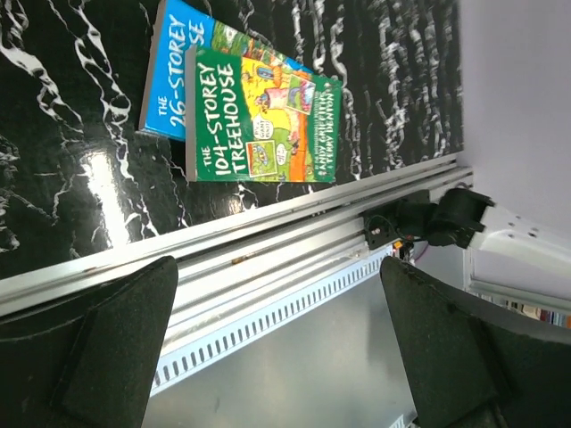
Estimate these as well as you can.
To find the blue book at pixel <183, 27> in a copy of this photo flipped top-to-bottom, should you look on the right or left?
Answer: Left.
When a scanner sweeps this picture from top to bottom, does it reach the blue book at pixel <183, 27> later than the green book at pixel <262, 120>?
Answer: No.
